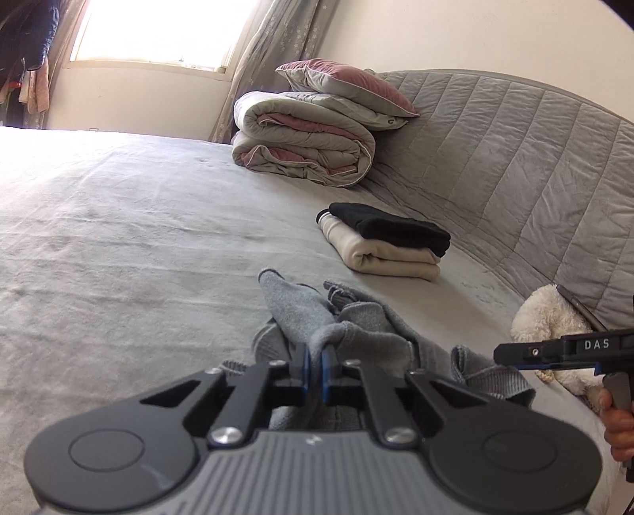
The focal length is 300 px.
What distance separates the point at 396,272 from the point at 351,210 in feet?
0.404

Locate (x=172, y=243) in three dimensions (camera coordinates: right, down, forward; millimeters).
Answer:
(-178, -46, 344)

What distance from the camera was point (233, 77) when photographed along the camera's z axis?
1.759 metres

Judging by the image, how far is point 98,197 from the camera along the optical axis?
392mm

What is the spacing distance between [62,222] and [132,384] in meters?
0.298

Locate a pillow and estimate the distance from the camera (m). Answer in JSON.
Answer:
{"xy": [349, 86], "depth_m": 0.835}

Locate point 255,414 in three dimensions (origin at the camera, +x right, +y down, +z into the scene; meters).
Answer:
(-0.015, 0.035, 0.071)

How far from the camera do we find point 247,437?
61 mm

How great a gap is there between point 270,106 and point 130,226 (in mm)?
670

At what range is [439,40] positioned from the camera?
91.6 centimetres

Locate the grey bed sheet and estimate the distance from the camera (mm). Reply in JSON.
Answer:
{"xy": [119, 257], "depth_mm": 278}

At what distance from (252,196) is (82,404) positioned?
546 mm

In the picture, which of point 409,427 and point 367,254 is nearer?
point 409,427

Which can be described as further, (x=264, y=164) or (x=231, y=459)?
(x=264, y=164)

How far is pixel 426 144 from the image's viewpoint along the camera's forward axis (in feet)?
2.995

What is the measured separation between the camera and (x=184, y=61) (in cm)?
172.6

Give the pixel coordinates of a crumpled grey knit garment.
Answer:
(356, 336)

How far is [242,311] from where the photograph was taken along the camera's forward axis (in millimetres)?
276

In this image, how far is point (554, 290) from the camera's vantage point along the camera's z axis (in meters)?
0.417

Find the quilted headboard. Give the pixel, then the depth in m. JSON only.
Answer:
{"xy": [534, 166], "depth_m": 0.589}

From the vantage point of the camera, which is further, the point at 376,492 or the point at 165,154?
the point at 165,154
